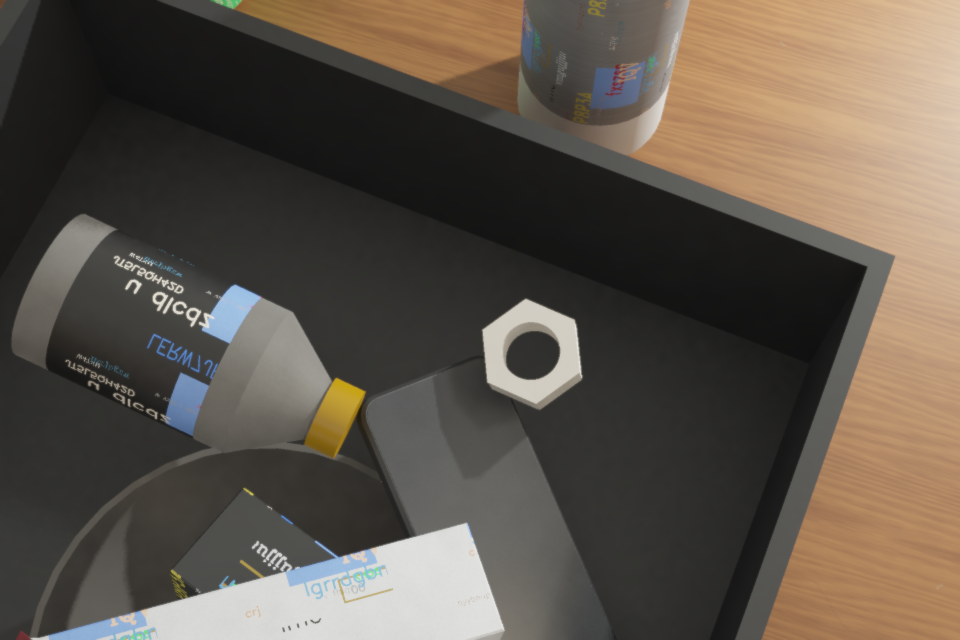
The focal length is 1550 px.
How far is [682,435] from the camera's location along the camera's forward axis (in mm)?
738

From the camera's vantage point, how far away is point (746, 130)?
0.803 meters

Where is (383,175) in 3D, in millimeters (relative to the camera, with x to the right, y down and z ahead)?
(-47, -70, 757)

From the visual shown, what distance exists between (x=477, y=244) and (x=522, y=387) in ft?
0.485

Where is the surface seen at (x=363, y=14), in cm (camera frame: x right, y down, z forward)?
(-6.2, -16.3, 82.7)

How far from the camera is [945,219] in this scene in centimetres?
78.6

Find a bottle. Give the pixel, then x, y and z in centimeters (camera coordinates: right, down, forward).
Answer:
(178,344), at (-11.6, 0.9, 59.8)

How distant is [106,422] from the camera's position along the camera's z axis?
73.8 centimetres

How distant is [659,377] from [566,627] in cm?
15.0

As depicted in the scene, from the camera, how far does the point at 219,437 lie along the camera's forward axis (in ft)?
1.999

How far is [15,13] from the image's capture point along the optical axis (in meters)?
0.685

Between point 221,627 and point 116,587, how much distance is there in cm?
13.1

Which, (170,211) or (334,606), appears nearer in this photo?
(334,606)

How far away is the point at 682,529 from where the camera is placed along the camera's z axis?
28.40 inches

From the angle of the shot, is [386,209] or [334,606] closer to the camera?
[334,606]

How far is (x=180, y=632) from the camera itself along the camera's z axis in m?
0.566

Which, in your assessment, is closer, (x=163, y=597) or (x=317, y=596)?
(x=317, y=596)

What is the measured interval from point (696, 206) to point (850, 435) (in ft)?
0.521
